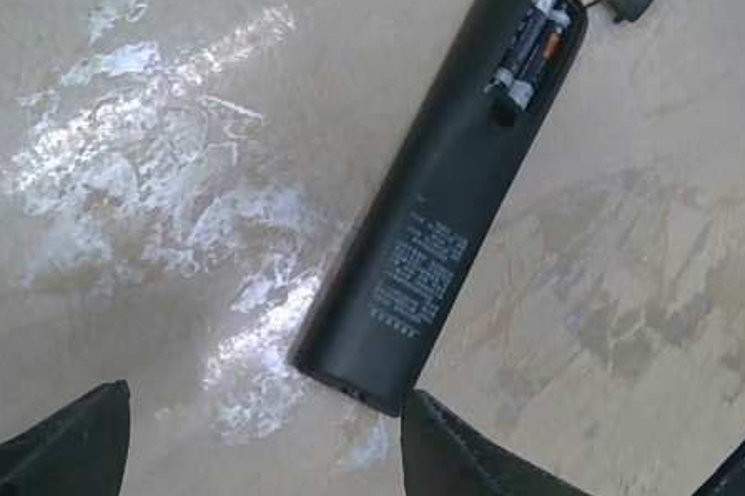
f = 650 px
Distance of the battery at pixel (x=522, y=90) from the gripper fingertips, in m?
0.169 m
